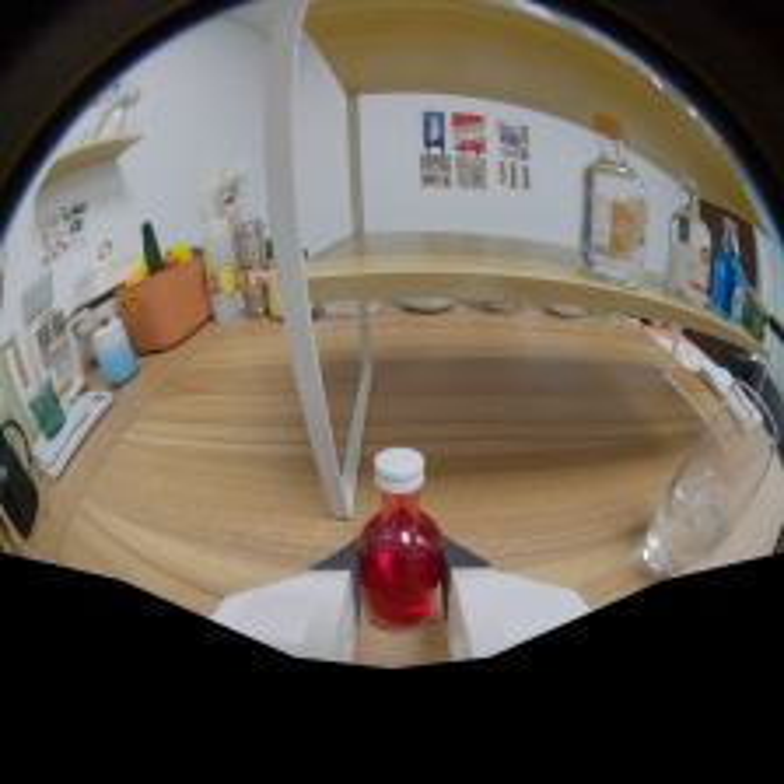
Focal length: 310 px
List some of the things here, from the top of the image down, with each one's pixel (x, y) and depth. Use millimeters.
1. small wall shelf: [390, 264], 119 mm
2. orange storage basket: [162, 309], 414 mm

